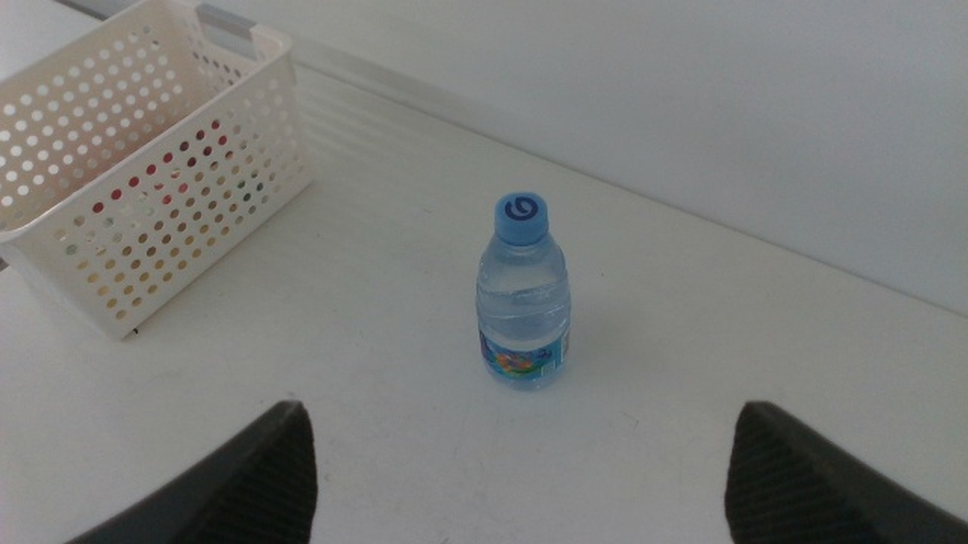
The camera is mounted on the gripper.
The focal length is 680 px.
Q1. Determine the physical width of the bottle at pixel x=525, y=295.
A1. 60 millimeters

Q2. Estimate depth: the dustbin at pixel x=138, y=168.
A2. 489 millimeters

Q3. Based on this photo, what's the distance between the dustbin at pixel x=138, y=168 and the bottle at pixel x=525, y=295?
A3. 292 millimeters

